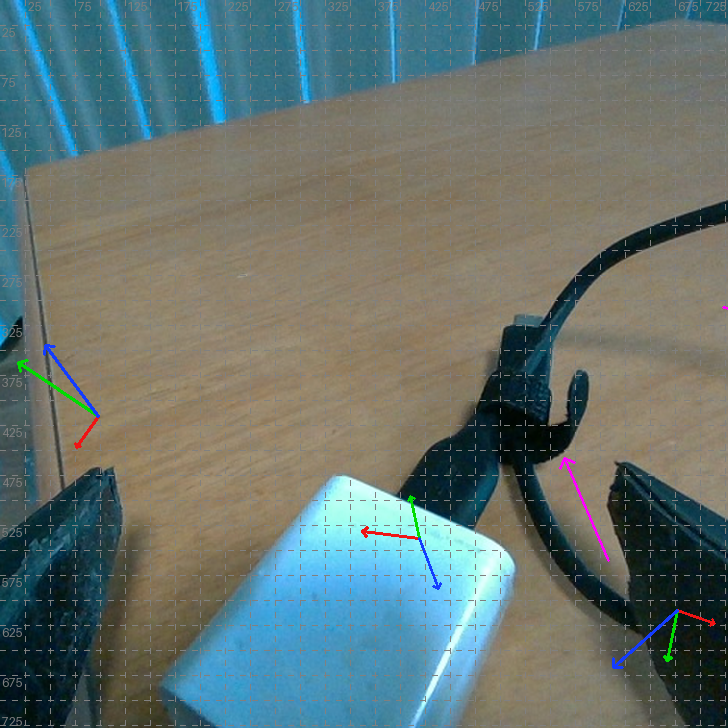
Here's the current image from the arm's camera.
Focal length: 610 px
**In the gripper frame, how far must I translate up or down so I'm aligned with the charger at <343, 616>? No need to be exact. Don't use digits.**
down: eight millimetres

